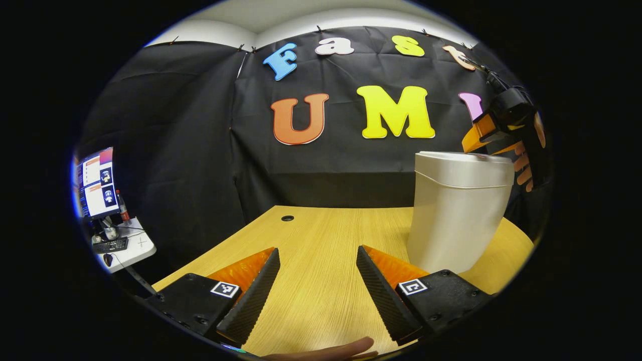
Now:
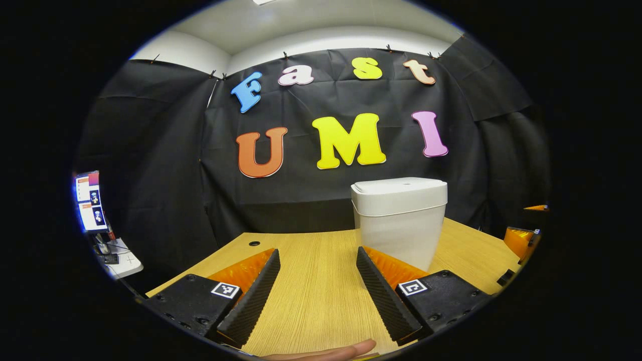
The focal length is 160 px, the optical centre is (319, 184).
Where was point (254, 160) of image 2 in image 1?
[291, 126]
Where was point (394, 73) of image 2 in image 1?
[436, 54]
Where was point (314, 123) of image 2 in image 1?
[359, 91]
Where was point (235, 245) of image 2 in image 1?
[266, 220]
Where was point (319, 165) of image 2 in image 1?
[364, 134]
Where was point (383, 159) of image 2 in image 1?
[432, 134]
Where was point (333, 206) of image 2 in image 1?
[379, 180]
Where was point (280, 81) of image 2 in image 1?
[317, 51]
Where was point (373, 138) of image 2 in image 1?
[422, 111]
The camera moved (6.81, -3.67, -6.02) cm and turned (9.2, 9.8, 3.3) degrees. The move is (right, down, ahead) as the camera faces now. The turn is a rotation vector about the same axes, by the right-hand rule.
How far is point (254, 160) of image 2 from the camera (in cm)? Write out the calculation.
Match in image 1: (291, 126)
Lens distortion: too large to triangulate
Depth by eye ≈ 74.2 cm
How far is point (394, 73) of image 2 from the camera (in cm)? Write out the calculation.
Match in image 1: (436, 54)
Lens distortion: too large to triangulate
Depth by eye ≈ 68.3 cm
